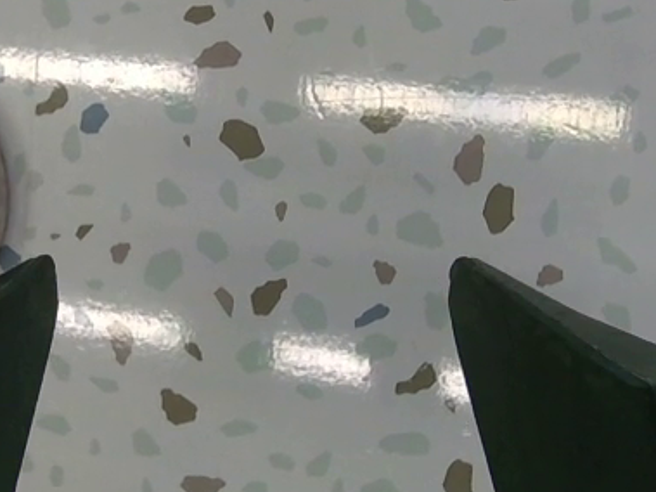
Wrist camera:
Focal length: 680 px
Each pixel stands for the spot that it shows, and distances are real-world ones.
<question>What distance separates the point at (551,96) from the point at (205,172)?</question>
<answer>15cm</answer>
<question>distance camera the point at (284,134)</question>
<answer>29cm</answer>
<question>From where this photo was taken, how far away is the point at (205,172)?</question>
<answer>30cm</answer>
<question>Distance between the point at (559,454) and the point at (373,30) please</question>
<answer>22cm</answer>
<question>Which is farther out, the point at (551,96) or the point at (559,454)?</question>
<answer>The point at (551,96)</answer>
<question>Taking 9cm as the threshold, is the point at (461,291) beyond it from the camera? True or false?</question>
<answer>True</answer>
